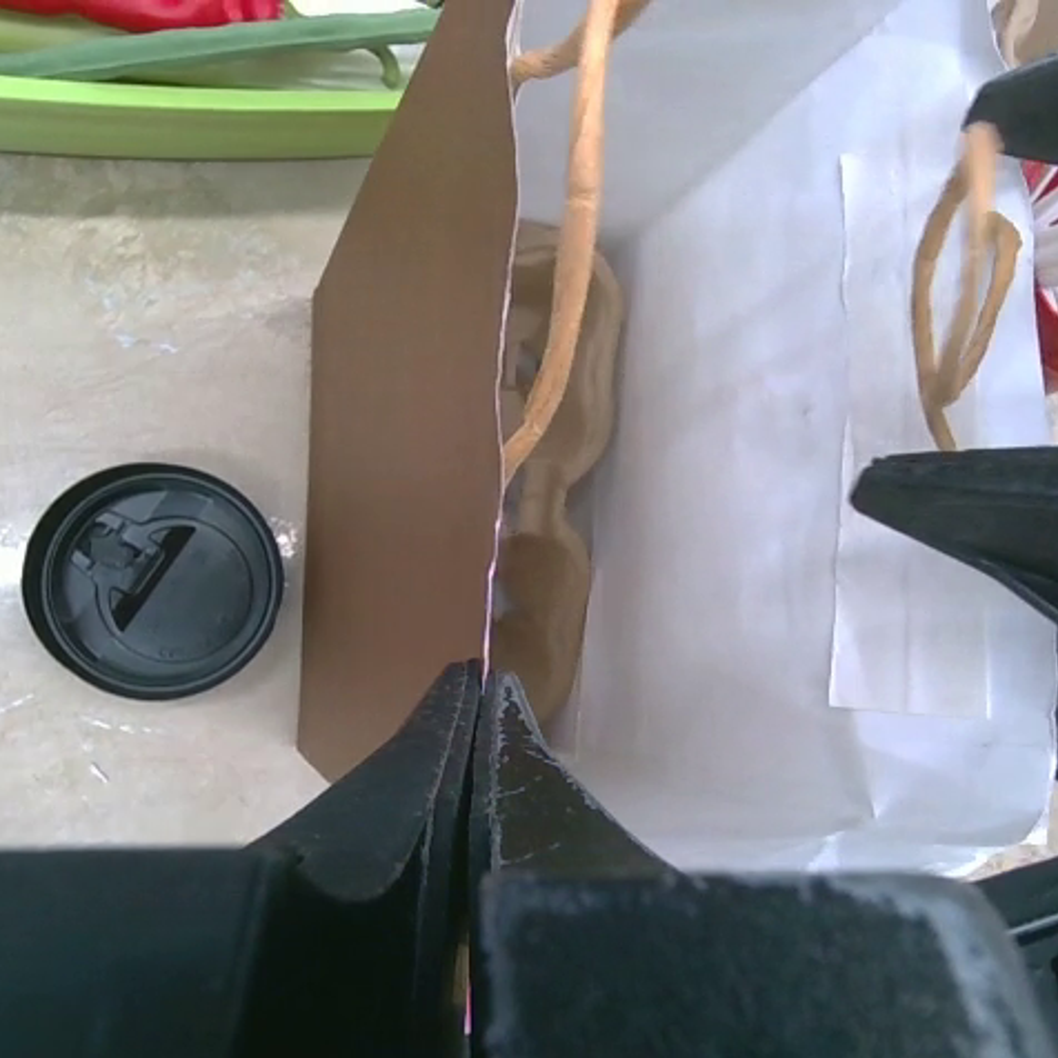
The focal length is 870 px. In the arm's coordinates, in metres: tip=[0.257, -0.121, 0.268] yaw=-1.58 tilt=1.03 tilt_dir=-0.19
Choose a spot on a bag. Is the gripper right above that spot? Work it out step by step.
Bag: pixel (810, 694)
Where the gripper would land: (336, 683)
Offset right in the image ≈ 0.109 m
Offset up in the image ≈ -0.003 m
Image right, in the arm's axes = (cos(yaw), sin(yaw)) = (cos(-1.58), sin(-1.58)) = (-0.009, -1.000)
Image up, in the arm's axes = (-sin(yaw), cos(yaw)) = (1.000, -0.009)
Move = offset right × image right + offset up × image up = 0.109 × (-0.009, -1.000) + (-0.003) × (1.000, -0.009) = (-0.004, -0.109) m
New position = tip + move = (0.257, -0.121) + (-0.004, -0.109) = (0.253, -0.230) m
Distance to move = √((-0.004)² + (-0.109)²) = 0.109 m
Lined up (within 0.02 m)? 0.109 ≥ 0.02, so no
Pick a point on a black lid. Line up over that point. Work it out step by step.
Black lid: pixel (152, 572)
Where the gripper would land: (336, 683)
Offset right in the image ≈ -0.077 m
Offset up in the image ≈ 0.044 m
Image right, in the arm's axes = (cos(yaw), sin(yaw)) = (cos(-1.58), sin(-1.58)) = (-0.009, -1.000)
Image up, in the arm's axes = (-sin(yaw), cos(yaw)) = (1.000, -0.009)
Move = offset right × image right + offset up × image up = -0.077 × (-0.009, -1.000) + 0.044 × (1.000, -0.009) = (0.045, 0.077) m
New position = tip + move = (0.257, -0.121) + (0.045, 0.077) = (0.302, -0.044) m
Distance to move = √(0.045² + 0.077²) = 0.089 m
Lined up to begin with (within 0.02 m)? 0.089 ≥ 0.02, so no
